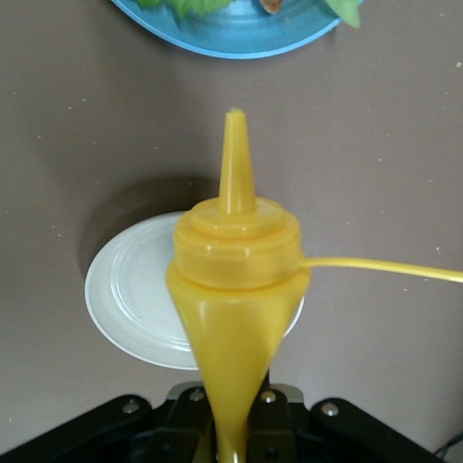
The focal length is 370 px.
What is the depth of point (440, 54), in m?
0.276
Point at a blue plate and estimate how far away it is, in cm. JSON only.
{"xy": [236, 40], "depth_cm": 24.1}
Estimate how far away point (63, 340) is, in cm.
39.2
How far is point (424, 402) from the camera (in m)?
0.528
